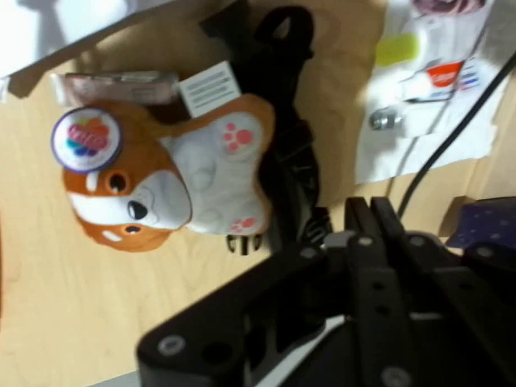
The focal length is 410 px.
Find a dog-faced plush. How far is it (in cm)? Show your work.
Pixel: (178, 181)
Edge pixels: (63, 178), (257, 170)
Apparent size = √((257 - 63)² + (178 - 170)²) = 194 px
Real size ≈ 11.1 cm
Depth = focal length · real size / apparent size = 410 · 11.1 / 194 = 23.5 cm
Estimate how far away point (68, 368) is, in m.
0.35
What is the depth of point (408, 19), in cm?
32.4
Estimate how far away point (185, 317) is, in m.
0.09
